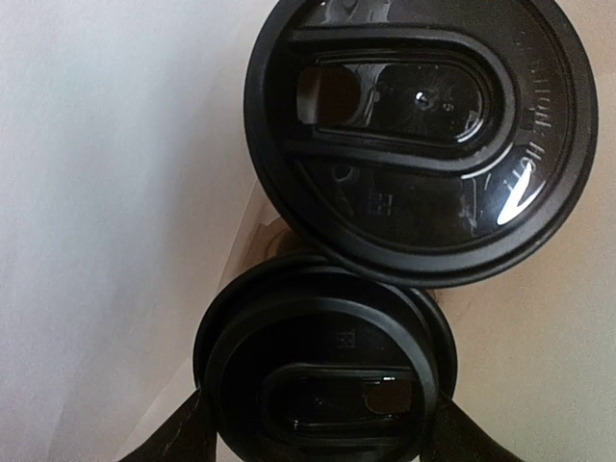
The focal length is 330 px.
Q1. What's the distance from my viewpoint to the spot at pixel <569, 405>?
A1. 183 millimetres.

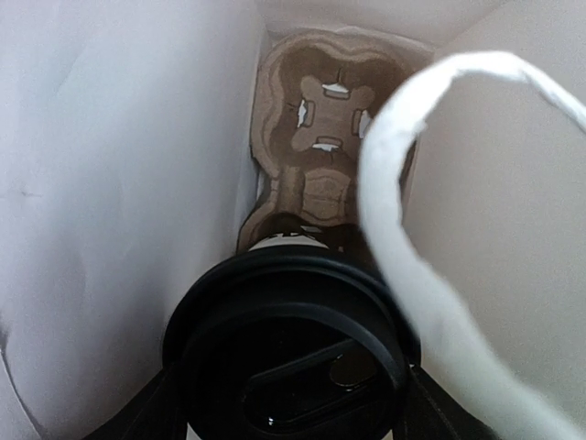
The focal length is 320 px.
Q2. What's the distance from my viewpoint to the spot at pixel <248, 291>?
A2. 82 millimetres.

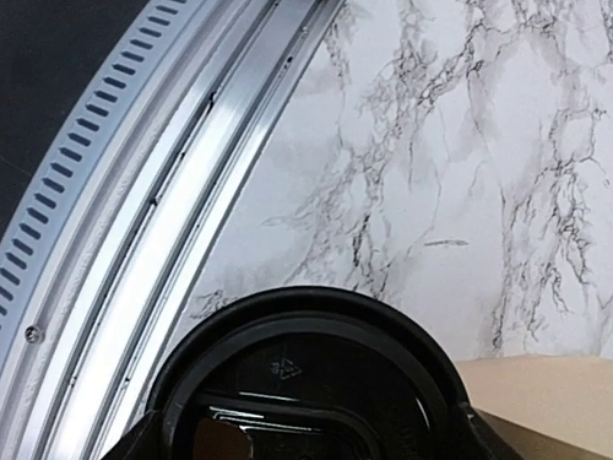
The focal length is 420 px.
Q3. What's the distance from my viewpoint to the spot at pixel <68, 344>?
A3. 213 millimetres.

